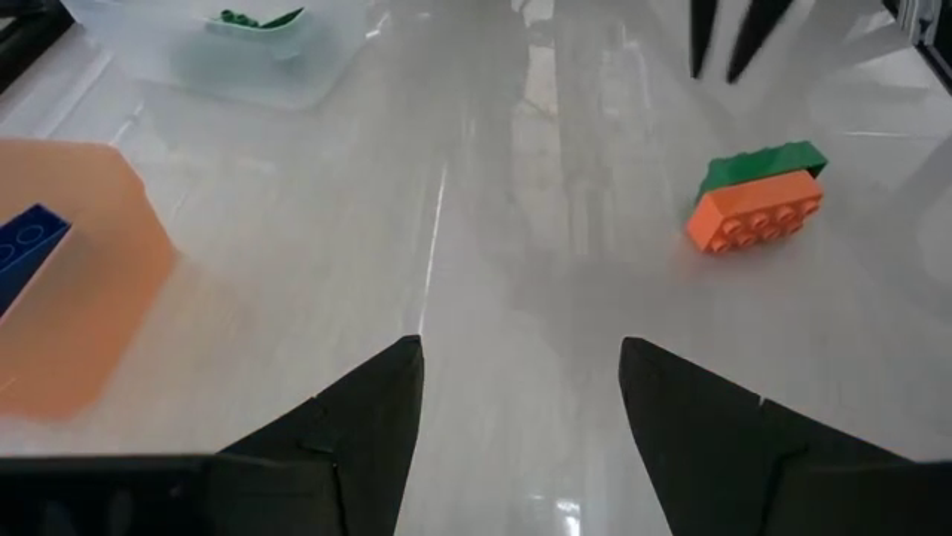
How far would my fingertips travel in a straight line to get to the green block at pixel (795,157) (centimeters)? about 25.2 cm
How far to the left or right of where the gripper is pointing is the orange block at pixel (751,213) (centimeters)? right by 13.4 cm
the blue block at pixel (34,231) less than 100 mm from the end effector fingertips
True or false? false
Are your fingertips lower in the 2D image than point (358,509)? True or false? false
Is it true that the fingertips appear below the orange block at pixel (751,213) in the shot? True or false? true
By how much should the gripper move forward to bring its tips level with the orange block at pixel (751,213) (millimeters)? about 155 mm
